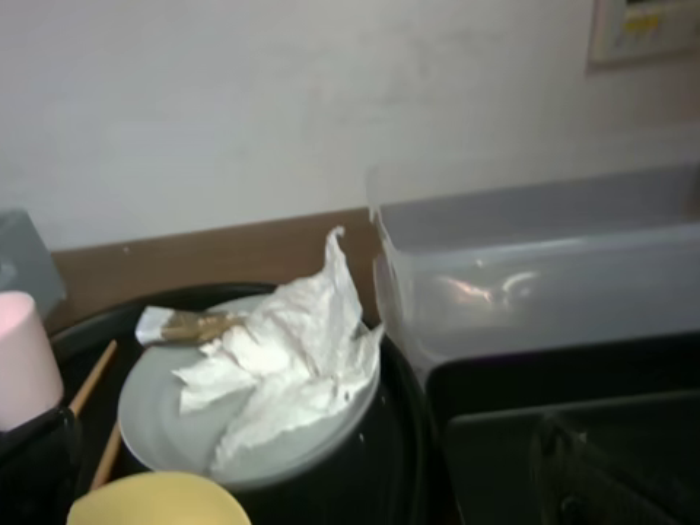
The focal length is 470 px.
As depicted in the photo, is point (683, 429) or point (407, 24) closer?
point (683, 429)

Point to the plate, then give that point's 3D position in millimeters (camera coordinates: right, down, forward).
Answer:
[153, 404], at (-145, 105, 337)

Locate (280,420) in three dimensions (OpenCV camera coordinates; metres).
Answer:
(-0.047, 0.107, 0.317)

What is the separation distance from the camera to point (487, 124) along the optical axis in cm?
59.4

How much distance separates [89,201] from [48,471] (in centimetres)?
59.7

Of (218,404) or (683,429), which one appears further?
(218,404)

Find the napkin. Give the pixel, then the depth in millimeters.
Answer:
(277, 358), 336 millimeters

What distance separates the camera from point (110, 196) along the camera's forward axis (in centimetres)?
58.8

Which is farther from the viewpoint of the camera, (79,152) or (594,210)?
(79,152)

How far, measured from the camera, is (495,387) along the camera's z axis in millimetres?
305

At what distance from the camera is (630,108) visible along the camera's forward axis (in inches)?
23.71

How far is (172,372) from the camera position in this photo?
0.364 meters

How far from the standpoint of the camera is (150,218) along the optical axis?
0.608 meters

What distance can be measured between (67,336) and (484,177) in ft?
1.689

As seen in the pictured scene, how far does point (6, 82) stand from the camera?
512mm

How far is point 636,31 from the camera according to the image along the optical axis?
555mm

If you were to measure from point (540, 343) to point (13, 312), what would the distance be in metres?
0.382

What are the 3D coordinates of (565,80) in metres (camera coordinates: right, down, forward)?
(0.250, -0.213, 0.578)

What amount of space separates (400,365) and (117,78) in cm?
45.9
